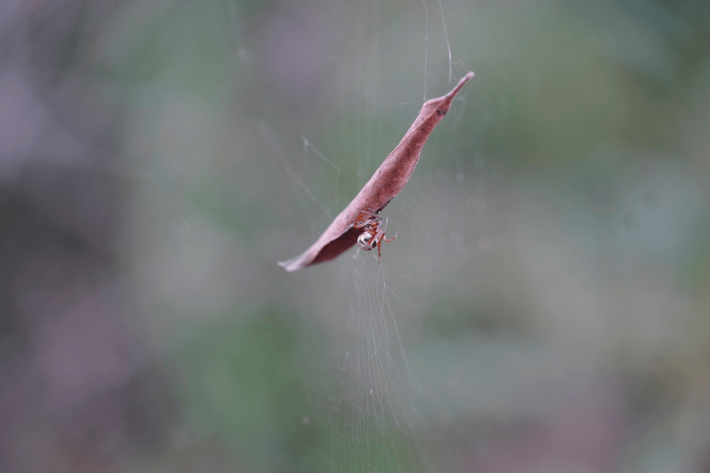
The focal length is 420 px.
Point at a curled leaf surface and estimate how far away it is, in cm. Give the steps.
Pixel: (378, 184)
Edge pixels: (291, 271), (473, 74)
Size in pixels = √((473 - 291)² + (271 - 74)²) = 268 px
Actual size ≈ 6.2 cm
Distance = focal length · actual size / size in pixels = 420 · 6.2 / 268 = 9.7 cm
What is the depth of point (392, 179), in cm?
9.5
